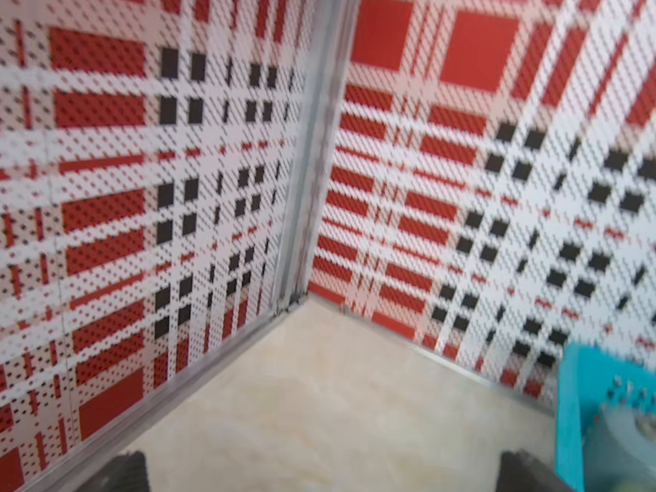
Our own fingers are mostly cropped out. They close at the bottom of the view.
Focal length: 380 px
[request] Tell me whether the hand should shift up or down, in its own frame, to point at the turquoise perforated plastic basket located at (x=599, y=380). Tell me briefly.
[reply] The gripper should go down.
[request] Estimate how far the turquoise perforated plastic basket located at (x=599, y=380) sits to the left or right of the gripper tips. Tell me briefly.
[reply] Just about 28.1 cm right.
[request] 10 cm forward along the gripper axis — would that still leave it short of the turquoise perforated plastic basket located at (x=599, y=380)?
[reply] yes
